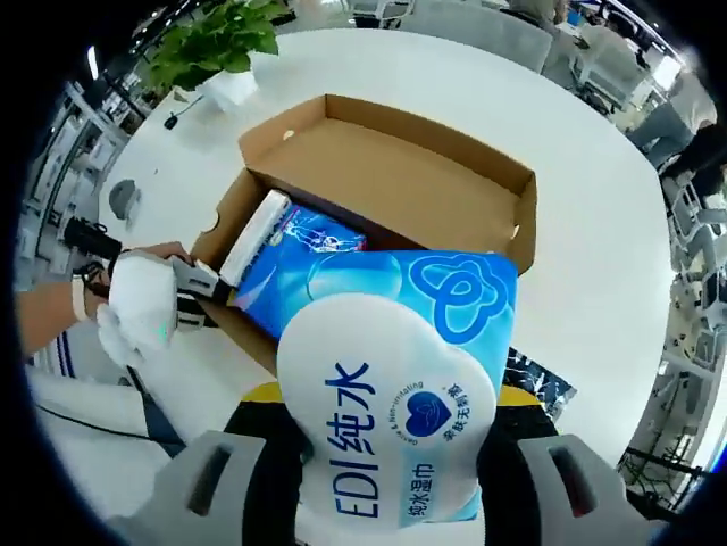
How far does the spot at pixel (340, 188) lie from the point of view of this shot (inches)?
8.4 in

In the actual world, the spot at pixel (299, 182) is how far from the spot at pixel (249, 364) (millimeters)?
235 mm

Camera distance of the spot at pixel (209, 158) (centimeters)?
37.6 cm

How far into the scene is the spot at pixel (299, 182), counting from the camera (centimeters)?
21.5 cm

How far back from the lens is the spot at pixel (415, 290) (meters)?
0.070 m

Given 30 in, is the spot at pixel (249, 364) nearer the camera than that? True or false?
True

